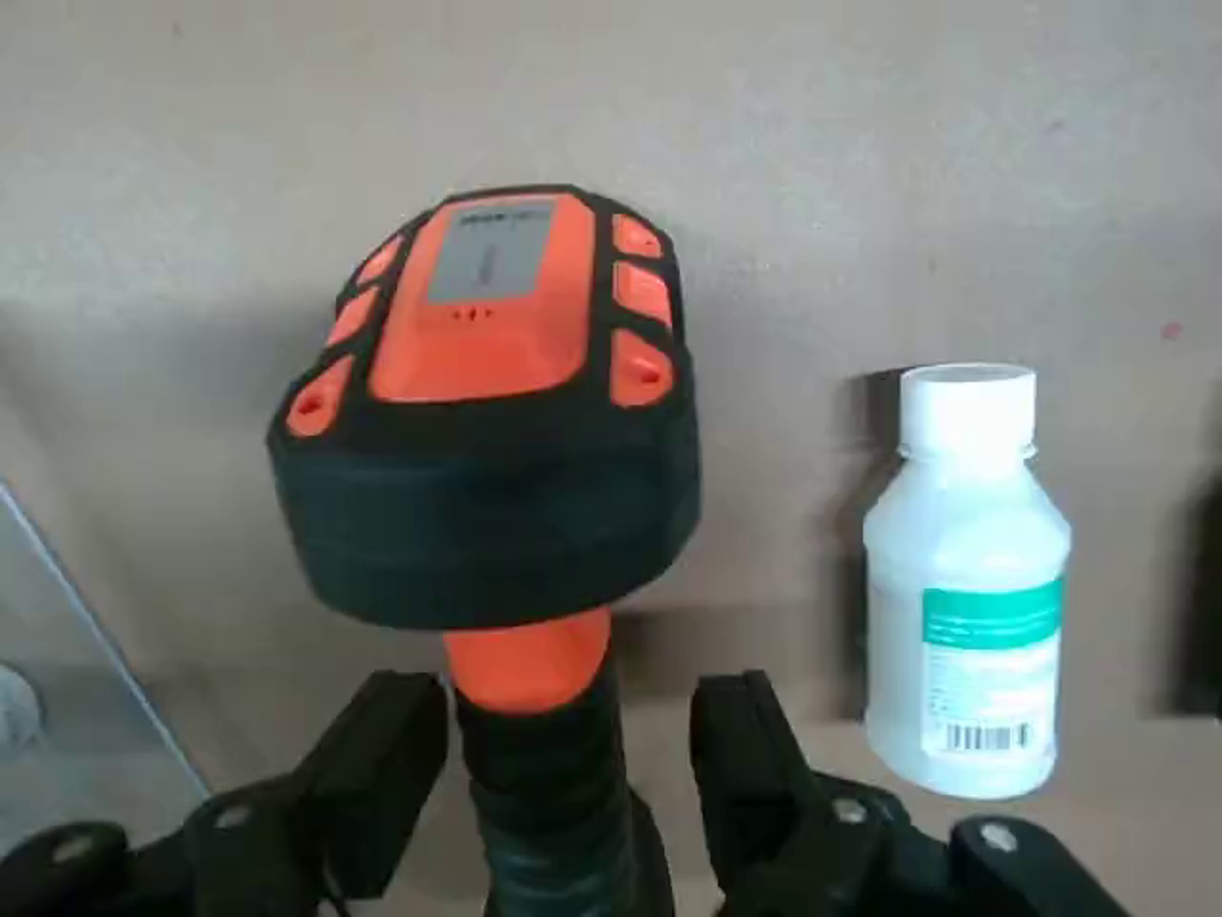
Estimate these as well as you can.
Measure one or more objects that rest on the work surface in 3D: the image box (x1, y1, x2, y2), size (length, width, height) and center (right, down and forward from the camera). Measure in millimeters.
- black object: [267, 185, 701, 630]; [64, 60, 96]; [-17, -19, 140] mm
- white plastic bottle: [865, 363, 1071, 799]; [97, 39, 44]; [82, 27, 179] mm

